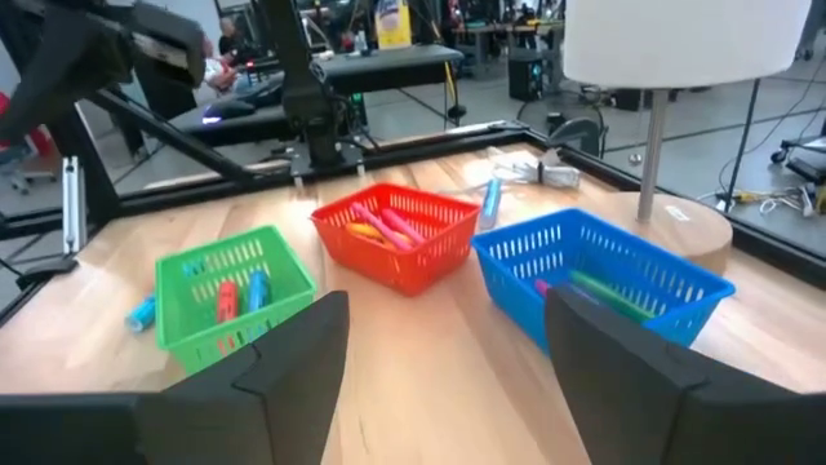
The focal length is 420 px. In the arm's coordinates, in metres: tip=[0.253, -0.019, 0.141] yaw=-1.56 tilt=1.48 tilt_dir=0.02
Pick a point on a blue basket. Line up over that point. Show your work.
Blue basket: pixel (563, 243)
Where the gripper would land: below the image
Error right in the image ≈ 0.119 m
Error up in the image ≈ 0.254 m
Image right, in the arm's axes = (cos(yaw), sin(yaw)) = (cos(-1.56), sin(-1.56)) = (0.011, -1.000)
Image up, in the arm's axes = (-sin(yaw), cos(yaw)) = (1.000, 0.011)
Move = error right * image right + error up * image up = 0.119 * (0.011, -1.000) + 0.254 * (1.000, 0.011) = (0.255, -0.116) m
Target = tip + move = (0.253, -0.019) + (0.255, -0.116) = (0.508, -0.135) m
Distance to move = sqrt(0.255^2 + (-0.116)^2) = 0.280 m
Lined up already (within 0.02 m)? 0.280 >= 0.02, so no
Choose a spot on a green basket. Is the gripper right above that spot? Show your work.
Green basket: pixel (199, 340)
Where the gripper would land: below the image
Error right in the image ≈ -0.166 m
Error up in the image ≈ 0.133 m
Image right, in the arm's axes = (cos(yaw), sin(yaw)) = (cos(-1.56), sin(-1.56)) = (0.011, -1.000)
Image up, in the arm's axes = (-sin(yaw), cos(yaw)) = (1.000, 0.011)
Move = error right * image right + error up * image up = -0.166 * (0.011, -1.000) + 0.133 * (1.000, 0.011) = (0.131, 0.167) m
Target = tip + move = (0.253, -0.019) + (0.131, 0.167) = (0.384, 0.148) m
Distance to move = sqrt(0.131^2 + 0.167^2) = 0.212 m
Lined up (within 0.02 m)? 0.212 >= 0.02, so no
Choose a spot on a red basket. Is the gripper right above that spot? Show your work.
Red basket: pixel (394, 271)
Where the gripper would land: below the image
Error right in the image ≈ -0.038 m
Error up in the image ≈ 0.237 m
Image right, in the arm's axes = (cos(yaw), sin(yaw)) = (cos(-1.56), sin(-1.56)) = (0.011, -1.000)
Image up, in the arm's axes = (-sin(yaw), cos(yaw)) = (1.000, 0.011)
Move = error right * image right + error up * image up = -0.038 * (0.011, -1.000) + 0.237 * (1.000, 0.011) = (0.237, 0.041) m
Target = tip + move = (0.253, -0.019) + (0.237, 0.041) = (0.490, 0.022) m
Distance to move = sqrt(0.237^2 + 0.041^2) = 0.241 m
Lined up (within 0.02 m)? 0.241 >= 0.02, so no
